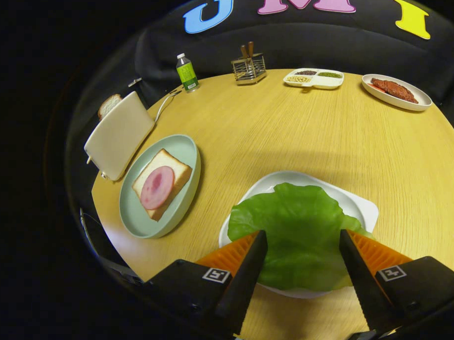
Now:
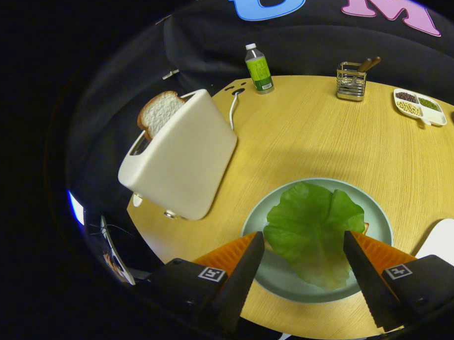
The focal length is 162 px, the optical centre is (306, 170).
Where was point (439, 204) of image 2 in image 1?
[289, 157]
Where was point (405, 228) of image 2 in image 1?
[231, 180]
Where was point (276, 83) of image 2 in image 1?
[202, 83]
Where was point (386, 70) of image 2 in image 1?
[302, 57]
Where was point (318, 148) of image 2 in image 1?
[195, 123]
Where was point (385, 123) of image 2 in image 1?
[262, 96]
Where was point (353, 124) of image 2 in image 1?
[232, 101]
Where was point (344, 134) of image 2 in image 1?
[220, 110]
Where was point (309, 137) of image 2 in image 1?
[195, 117]
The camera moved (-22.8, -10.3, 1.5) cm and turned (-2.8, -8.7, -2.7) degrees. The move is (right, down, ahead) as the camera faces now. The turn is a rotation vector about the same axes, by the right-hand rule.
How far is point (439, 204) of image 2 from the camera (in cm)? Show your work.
In image 1: (289, 157)
Lens distortion: too large to triangulate
Estimated depth ≈ 21.2 cm
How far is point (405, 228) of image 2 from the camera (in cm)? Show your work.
In image 1: (231, 180)
Lens distortion: too large to triangulate
Estimated depth ≈ 20.6 cm
